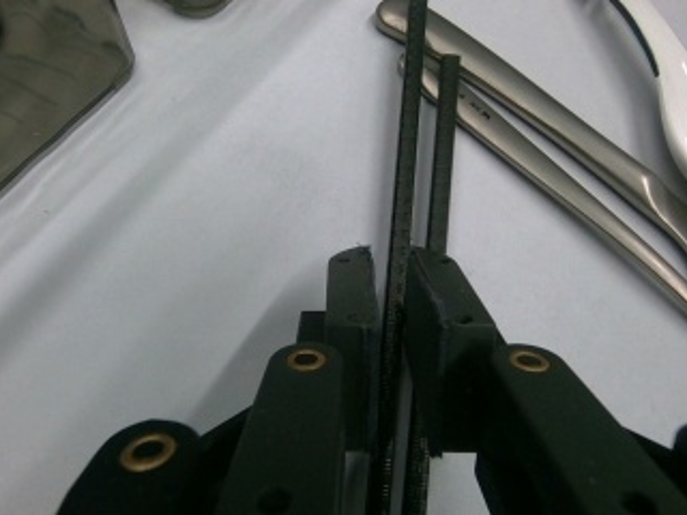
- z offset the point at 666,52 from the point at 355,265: 0.063 m
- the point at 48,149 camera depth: 0.128 m
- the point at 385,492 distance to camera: 0.086 m
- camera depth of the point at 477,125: 0.145 m
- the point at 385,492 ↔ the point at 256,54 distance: 0.136 m
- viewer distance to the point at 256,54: 0.154 m
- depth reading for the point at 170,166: 0.132 m
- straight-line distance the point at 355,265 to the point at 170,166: 0.070 m
